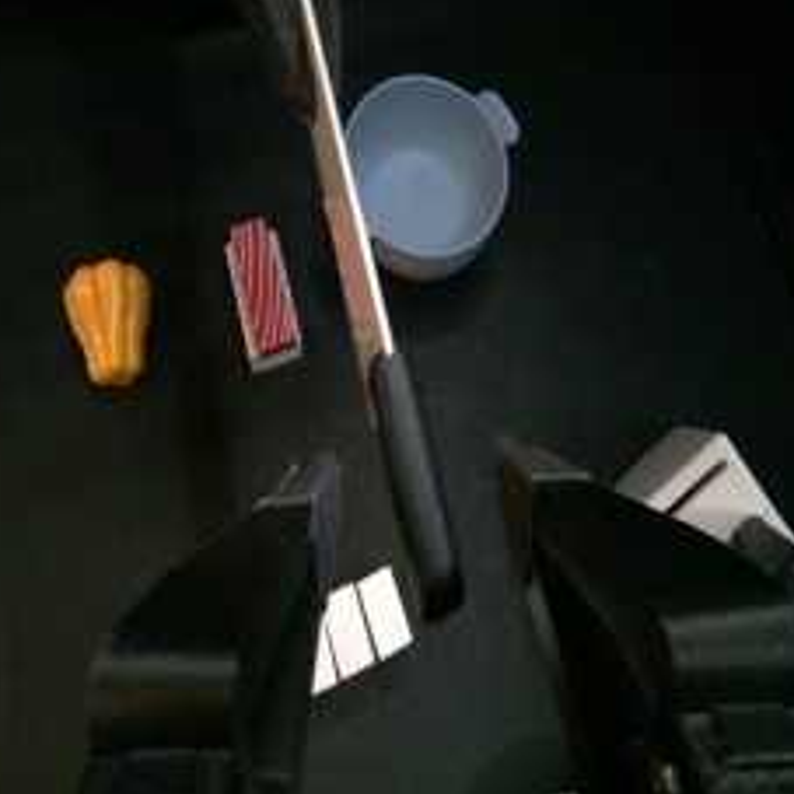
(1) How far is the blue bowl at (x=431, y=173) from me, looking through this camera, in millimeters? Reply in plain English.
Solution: The blue bowl at (x=431, y=173) appears at a camera distance of 521 millimeters.
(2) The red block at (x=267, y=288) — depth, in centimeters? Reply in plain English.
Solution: From where the picture was taken, the red block at (x=267, y=288) is about 44.6 centimeters away.
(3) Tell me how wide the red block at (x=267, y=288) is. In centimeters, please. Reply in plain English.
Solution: The true width of the red block at (x=267, y=288) is 4.4 centimeters.
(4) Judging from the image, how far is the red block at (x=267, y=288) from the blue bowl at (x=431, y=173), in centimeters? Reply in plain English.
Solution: The blue bowl at (x=431, y=173) lies at a distance from the red block at (x=267, y=288) of about 18.4 centimeters.
